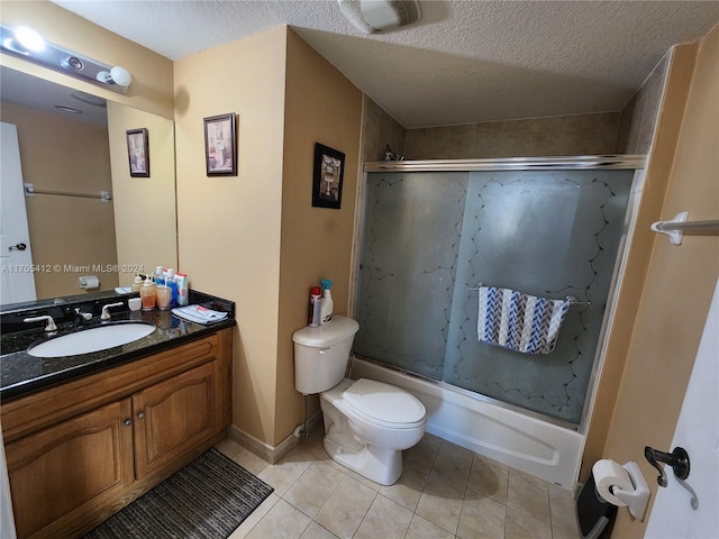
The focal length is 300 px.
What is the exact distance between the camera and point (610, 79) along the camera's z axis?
1.48 meters

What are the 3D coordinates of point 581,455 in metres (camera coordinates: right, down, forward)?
(1.16, 0.97, 1.56)

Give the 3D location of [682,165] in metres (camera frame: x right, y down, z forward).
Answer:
(1.28, -0.41, 1.17)

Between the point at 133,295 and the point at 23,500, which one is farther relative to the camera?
the point at 133,295

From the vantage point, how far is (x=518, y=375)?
1721mm

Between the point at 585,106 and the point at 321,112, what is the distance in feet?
5.24

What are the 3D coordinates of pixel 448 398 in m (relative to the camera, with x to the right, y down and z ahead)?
(0.57, 0.83, 1.91)

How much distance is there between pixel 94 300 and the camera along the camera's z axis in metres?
1.50

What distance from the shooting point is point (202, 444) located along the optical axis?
1.62m

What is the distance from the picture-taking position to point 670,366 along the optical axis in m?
1.01

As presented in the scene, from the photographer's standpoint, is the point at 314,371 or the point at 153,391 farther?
the point at 314,371

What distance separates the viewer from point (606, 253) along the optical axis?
57.8 inches

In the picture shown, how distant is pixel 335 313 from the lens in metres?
1.98

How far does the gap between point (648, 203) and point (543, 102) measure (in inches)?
34.8

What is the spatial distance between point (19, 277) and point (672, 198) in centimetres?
280

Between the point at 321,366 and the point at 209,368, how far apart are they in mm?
588

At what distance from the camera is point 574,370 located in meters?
1.58

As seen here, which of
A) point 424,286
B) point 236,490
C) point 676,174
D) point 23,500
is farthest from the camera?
point 424,286

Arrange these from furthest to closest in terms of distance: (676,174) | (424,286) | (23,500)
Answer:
(424,286), (676,174), (23,500)

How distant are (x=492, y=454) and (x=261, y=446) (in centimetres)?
137

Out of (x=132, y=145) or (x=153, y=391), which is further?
(x=132, y=145)

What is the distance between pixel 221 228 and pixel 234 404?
1.03m

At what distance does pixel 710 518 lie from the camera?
0.61 meters
